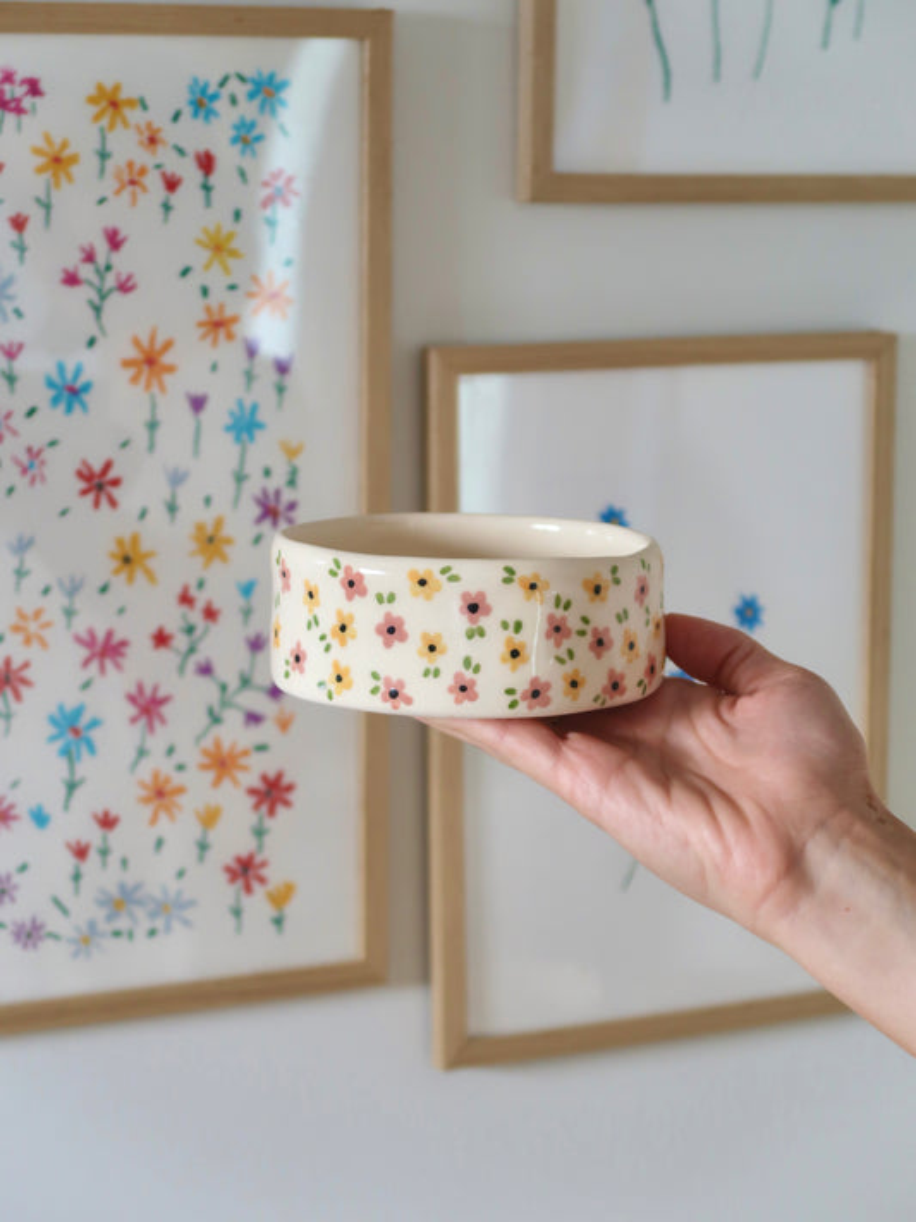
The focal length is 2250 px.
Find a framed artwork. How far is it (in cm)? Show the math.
Location: (738, 559)
Opposite edges: (552, 1054), (732, 337)
Apparent size = sqrt((732 - 552)**2 + (1054 - 337)**2) = 739 px
Actual size ~ 43.2 cm
Depth = focal length * actual size / apparent size = 2250 * 43.2 / 739 = 131.5 cm
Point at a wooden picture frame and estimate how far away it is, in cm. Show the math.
Location: (452, 760)
Opposite edges: (530, 1054), (669, 342)
Apparent size = sqrt((669 - 530)**2 + (1054 - 342)**2) = 725 px
Actual size ~ 41.9 cm
Depth = focal length * actual size / apparent size = 2250 * 41.9 / 725 = 130.0 cm
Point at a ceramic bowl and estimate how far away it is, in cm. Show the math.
Location: (468, 614)
Opposite edges: (275, 611), (664, 621)
Apparent size = sqrt((664 - 275)**2 + (621 - 611)**2) = 389 px
Actual size ~ 16.6 cm
Depth = focal length * actual size / apparent size = 2250 * 16.6 / 389 = 96.0 cm
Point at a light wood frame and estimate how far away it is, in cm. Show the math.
Location: (452, 750)
Opposite edges: (525, 1059), (720, 337)
Apparent size = sqrt((720 - 525)**2 + (1059 - 337)**2) = 748 px
Actual size ~ 43.4 cm
Depth = focal length * actual size / apparent size = 2250 * 43.4 / 748 = 130.5 cm
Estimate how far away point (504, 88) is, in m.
1.244
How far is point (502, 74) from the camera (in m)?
1.242
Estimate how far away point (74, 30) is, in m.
1.156
